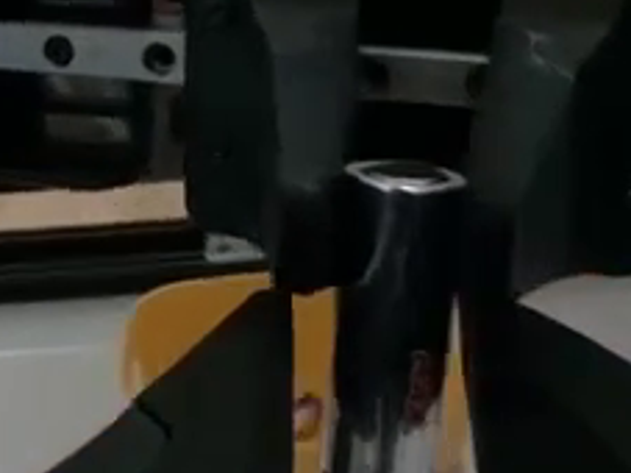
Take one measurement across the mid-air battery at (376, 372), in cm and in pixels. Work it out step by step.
Real size ≈ 1.3 cm
Edge pixels: (333, 369), (444, 378)
Apparent size = √((444 - 333)² + (378 - 369)²) = 111 px
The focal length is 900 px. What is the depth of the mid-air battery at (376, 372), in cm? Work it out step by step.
Distance from the camera = focal length × real size / apparent size = 900 × 1.3 / 111 = 10.5 cm
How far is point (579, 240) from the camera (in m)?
0.138
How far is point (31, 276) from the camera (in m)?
0.562
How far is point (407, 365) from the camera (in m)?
0.100
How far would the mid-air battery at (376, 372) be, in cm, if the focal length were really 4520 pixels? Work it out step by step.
Distance from the camera = focal length × real size / apparent size = 4520 × 1.3 / 111 = 52.9 cm
